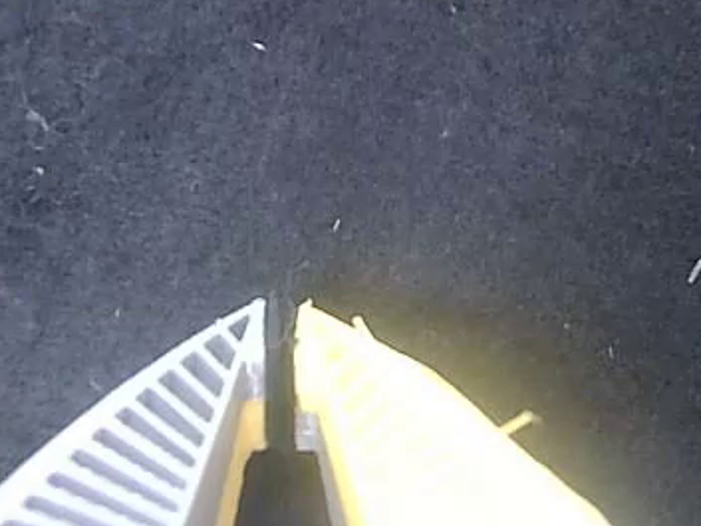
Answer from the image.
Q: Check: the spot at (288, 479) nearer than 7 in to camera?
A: yes
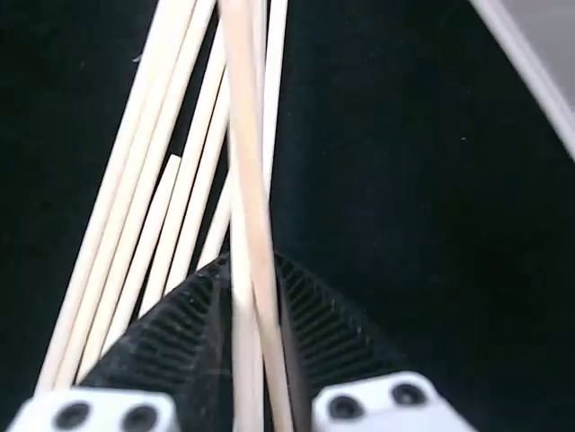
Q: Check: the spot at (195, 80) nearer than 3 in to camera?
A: no
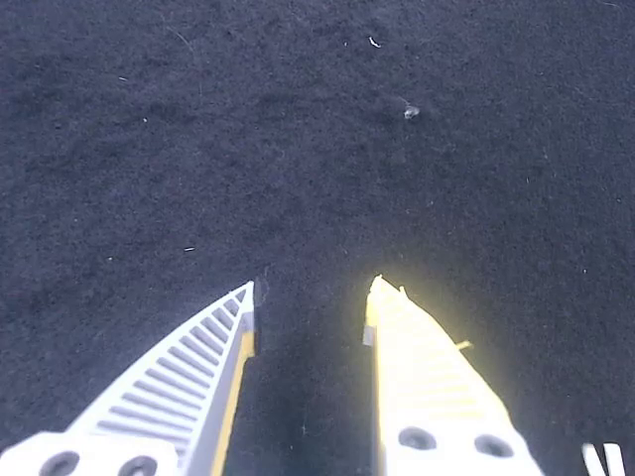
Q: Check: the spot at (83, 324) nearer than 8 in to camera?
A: yes
